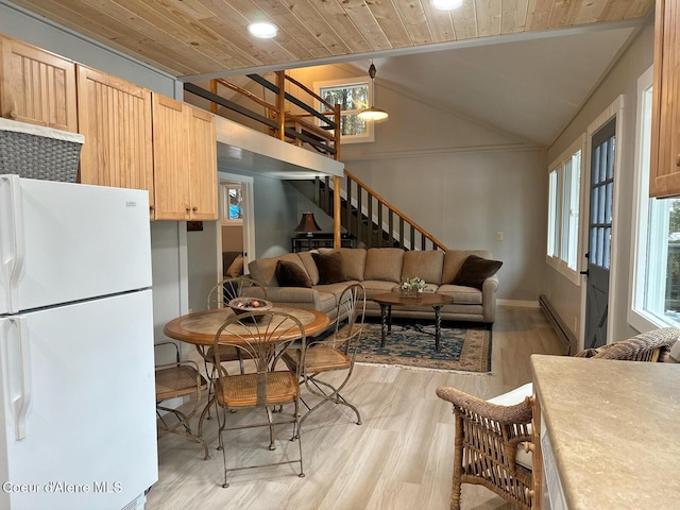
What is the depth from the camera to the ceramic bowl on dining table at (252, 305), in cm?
264.3
